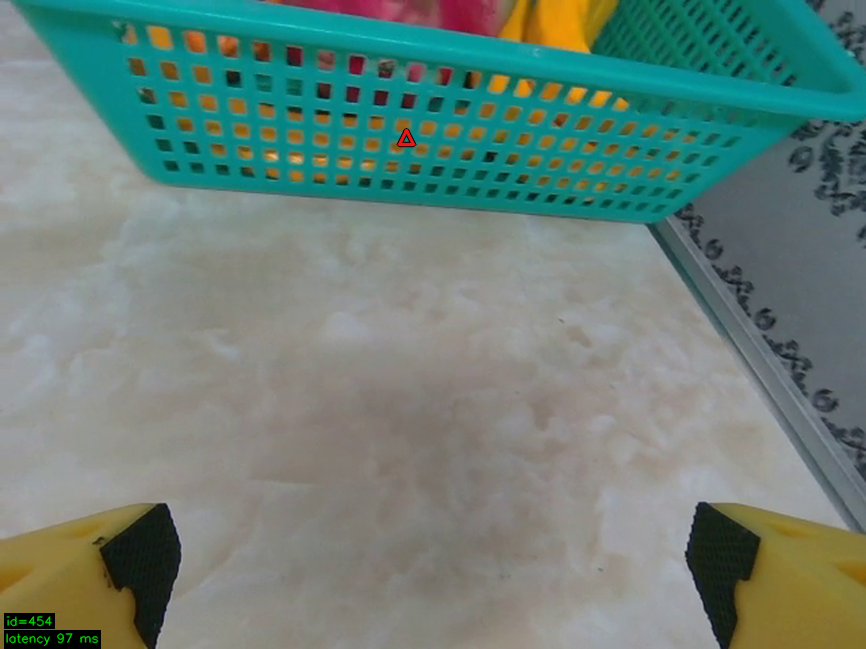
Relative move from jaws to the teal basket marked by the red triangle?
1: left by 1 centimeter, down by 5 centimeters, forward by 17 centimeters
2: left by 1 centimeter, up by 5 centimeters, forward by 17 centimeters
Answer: 2: left by 1 centimeter, up by 5 centimeters, forward by 17 centimeters
